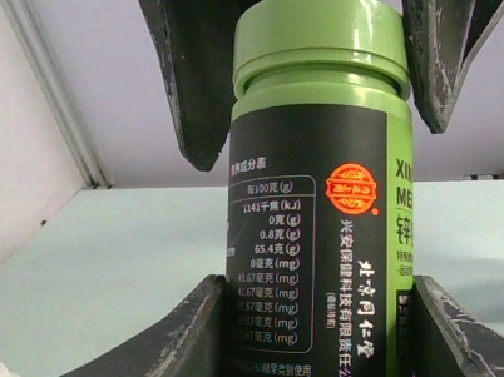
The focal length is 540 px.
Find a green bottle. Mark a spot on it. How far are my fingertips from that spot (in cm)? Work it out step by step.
Where the fingertips would meet: at (326, 290), depth ≈ 14.9 cm
Green bottle: at (319, 267), depth ≈ 12.2 cm
Forward = object depth - fingertip depth = 12.2 - 14.9 = -2.7 cm
Right of the fingertips ≈ -0.1 cm
Down from the fingertips ≈ -0.9 cm
Straight-line distance = √(forward² + right² + down²) = √((-2.7)² + (-0.1)² + (-0.9)²) = 2.8 cm
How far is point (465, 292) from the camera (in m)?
0.567
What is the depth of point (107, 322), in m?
0.614
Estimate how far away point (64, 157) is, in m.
0.912
